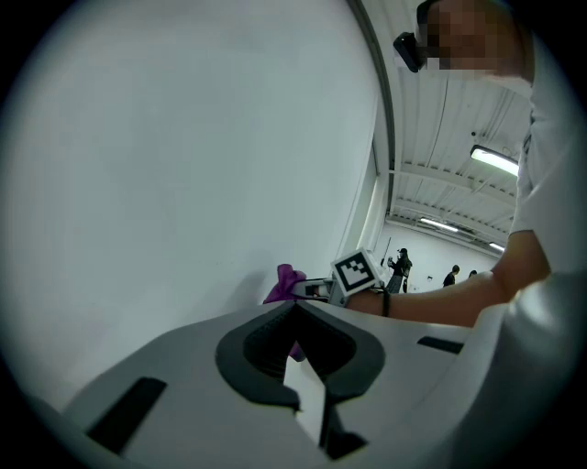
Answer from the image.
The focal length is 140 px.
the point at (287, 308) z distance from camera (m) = 0.095
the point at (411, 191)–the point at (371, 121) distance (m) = 3.561
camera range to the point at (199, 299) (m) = 0.203
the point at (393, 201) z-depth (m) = 3.636
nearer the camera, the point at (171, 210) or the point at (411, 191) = point at (171, 210)
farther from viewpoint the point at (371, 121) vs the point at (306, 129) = point at (371, 121)
